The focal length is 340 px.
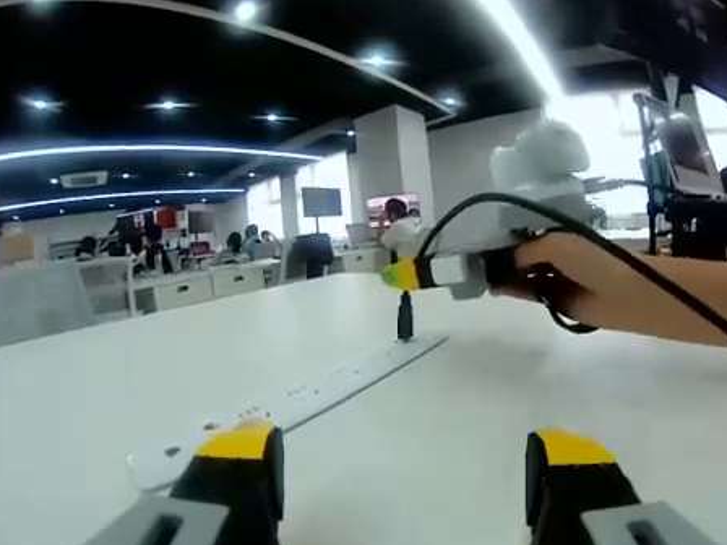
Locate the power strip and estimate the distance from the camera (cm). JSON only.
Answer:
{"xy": [314, 391], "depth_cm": 25.1}

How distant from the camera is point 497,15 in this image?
196.6cm

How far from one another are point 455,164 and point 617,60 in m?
3.145

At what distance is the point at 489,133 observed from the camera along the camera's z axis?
4808 millimetres

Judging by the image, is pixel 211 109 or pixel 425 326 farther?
pixel 211 109

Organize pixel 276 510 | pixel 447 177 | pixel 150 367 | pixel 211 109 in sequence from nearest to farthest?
pixel 276 510
pixel 150 367
pixel 211 109
pixel 447 177

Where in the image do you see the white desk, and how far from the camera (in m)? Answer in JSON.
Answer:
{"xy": [633, 404], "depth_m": 0.148}

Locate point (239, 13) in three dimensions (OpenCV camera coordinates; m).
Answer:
(-0.975, -1.886, 1.875)

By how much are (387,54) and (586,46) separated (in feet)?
7.178

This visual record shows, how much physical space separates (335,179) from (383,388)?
5964mm

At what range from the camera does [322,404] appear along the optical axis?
0.227m

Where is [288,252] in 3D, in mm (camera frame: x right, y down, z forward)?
(-529, -140, 2363)

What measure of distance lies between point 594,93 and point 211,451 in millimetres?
5068

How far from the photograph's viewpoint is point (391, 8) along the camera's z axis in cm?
236.2

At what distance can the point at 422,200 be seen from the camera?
448.0cm

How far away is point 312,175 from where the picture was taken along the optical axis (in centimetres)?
605.9

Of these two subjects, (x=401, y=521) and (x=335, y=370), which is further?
(x=335, y=370)

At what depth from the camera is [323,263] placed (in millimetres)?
2425

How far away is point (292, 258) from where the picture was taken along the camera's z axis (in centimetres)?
239.0
